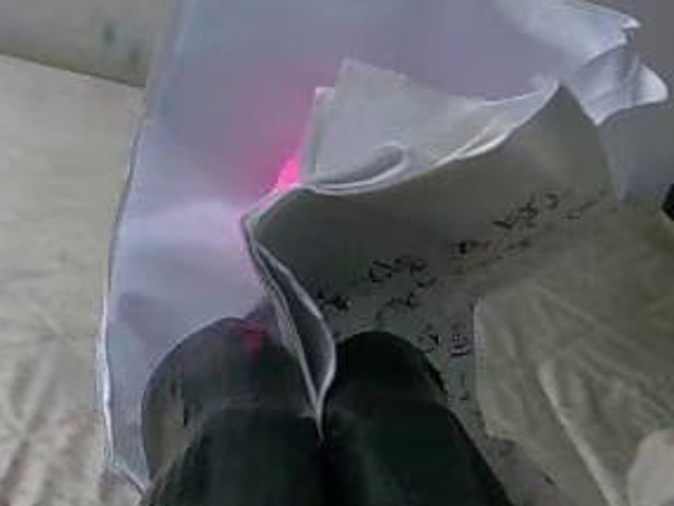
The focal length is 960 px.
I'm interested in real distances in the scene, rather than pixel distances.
<question>How far from the spot at (335,422) is the spot at (180,76)? Use a full sentence.</question>
<answer>The distance of the spot at (180,76) from the spot at (335,422) is about 5.1 cm.</answer>
<question>The spot at (375,175) and the spot at (335,422): which of them is farther from the lens? Use a full sentence.</question>
<answer>For the spot at (375,175) versus the spot at (335,422), the deeper object is the spot at (375,175).</answer>
<question>Distance of the spot at (665,220) relative to the spot at (375,175)? Use a full sentence.</question>
<answer>Between the spot at (375,175) and the spot at (665,220), the distance is 131.6 cm.</answer>
<question>How far away from the viewer does the spot at (371,382) sit? Use a full sentence.</question>
<answer>The distance from the camera to the spot at (371,382) is 8.5 cm.</answer>
